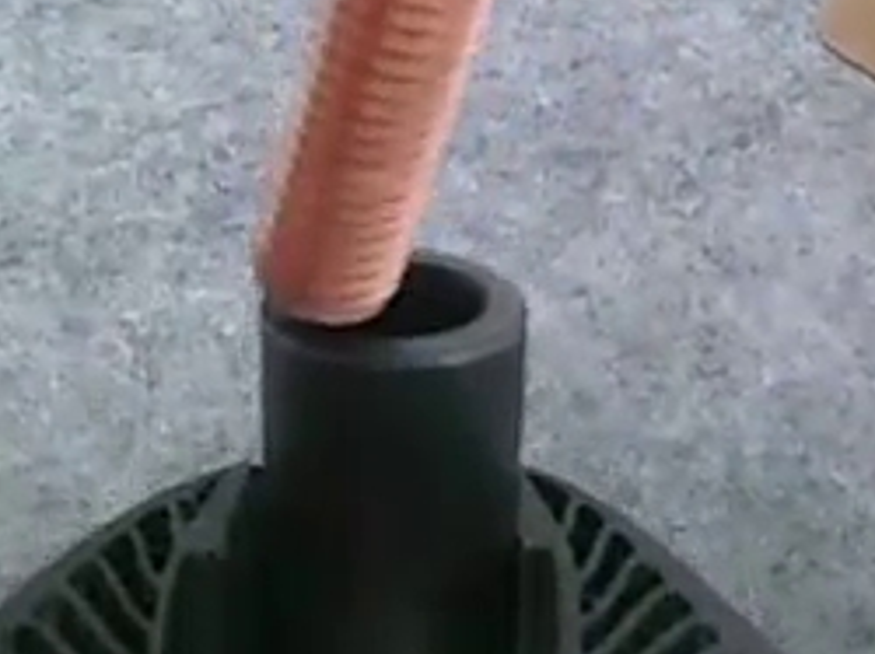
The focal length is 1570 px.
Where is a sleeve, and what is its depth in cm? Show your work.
Position in the image: (390, 519)
Endpoints: (255, 512), (520, 528)
Size in pixels = √((520 − 255)² + (528 − 512)²) = 265 px
Actual size ≈ 2.0 cm
Depth = focal length × actual size ÷ size in pixels = 1570 × 2.0 ÷ 265 = 11.8 cm
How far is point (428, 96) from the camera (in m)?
0.10
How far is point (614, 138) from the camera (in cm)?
30.3
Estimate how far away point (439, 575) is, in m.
0.12
